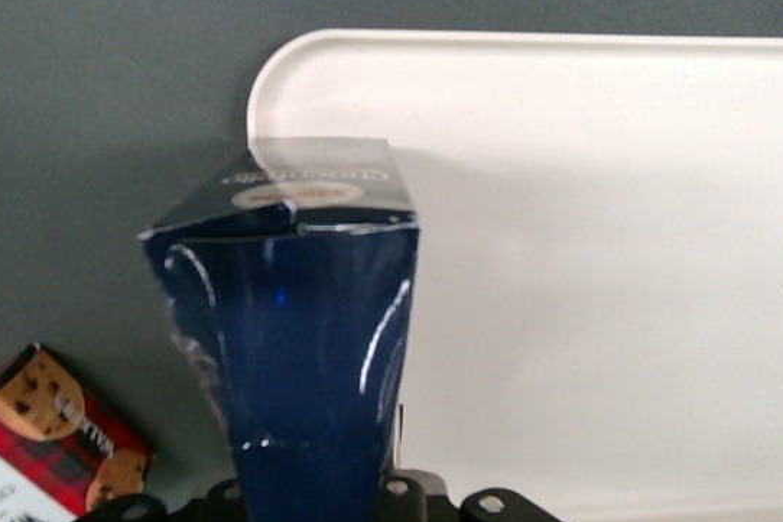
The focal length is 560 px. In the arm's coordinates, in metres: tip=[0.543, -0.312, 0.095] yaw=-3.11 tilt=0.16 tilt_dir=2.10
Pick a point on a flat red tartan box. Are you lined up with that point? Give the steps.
Flat red tartan box: at (7, 489)
Where the gripper would land: (320, 317)
Gap right in the picture: about -0.114 m
Gap up in the picture: about -0.040 m
Picture right, in the arm's axes = (cos(yaw), sin(yaw)) = (cos(-3.11), sin(-3.11)) = (-1.000, -0.032)
Picture up, in the arm's axes = (-sin(yaw), cos(yaw)) = (0.032, -1.000)
Move = gap right * picture right + gap up * picture up = -0.114 * (-1.000, -0.032) + (-0.040) * (0.032, -1.000) = (0.113, 0.044) m
Goal = tip + move = (0.543, -0.312) + (0.113, 0.044) = (0.656, -0.268) m
Distance to move = sqrt(0.113^2 + 0.044^2) = 0.121 m
Lined up (within 0.02 m)? 0.121 >= 0.02, so no
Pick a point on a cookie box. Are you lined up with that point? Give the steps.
Cookie box: at (296, 382)
Where the gripper would land: (320, 317)
Gap right in the picture: about -0.003 m
Gap up in the picture: about 0.056 m (as if seen from straight overhead; perspective puts the point's pixel below the landing spot)
Picture right, in the arm's axes = (cos(yaw), sin(yaw)) = (cos(-3.11), sin(-3.11)) = (-1.000, -0.032)
Picture up, in the arm's axes = (-sin(yaw), cos(yaw)) = (0.032, -1.000)
Move = gap right * picture right + gap up * picture up = -0.003 * (-1.000, -0.032) + 0.056 * (0.032, -1.000) = (0.005, -0.056) m
Goal = tip + move = (0.543, -0.312) + (0.005, -0.056) = (0.548, -0.368) m
Distance to move = sqrt(0.005^2 + (-0.056)^2) = 0.056 m
Lined up (within 0.02 m)? 0.056 >= 0.02, so no
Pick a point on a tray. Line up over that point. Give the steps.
Tray: at (593, 266)
Where the gripper would land: (320, 317)
Gap right in the picture: about 0.123 m
Gap up in the picture: about 0.018 m
Picture right, in the arm's axes = (cos(yaw), sin(yaw)) = (cos(-3.11), sin(-3.11)) = (-1.000, -0.032)
Picture up, in the arm's axes = (-sin(yaw), cos(yaw)) = (0.032, -1.000)
Move = gap right * picture right + gap up * picture up = 0.123 * (-1.000, -0.032) + 0.018 * (0.032, -1.000) = (-0.122, -0.022) m
Goal = tip + move = (0.543, -0.312) + (-0.122, -0.022) = (0.421, -0.334) m
Distance to move = sqrt((-0.122)^2 + (-0.022)^2) = 0.124 m
Lined up before the move (within 0.02 m)? 0.124 >= 0.02, so no
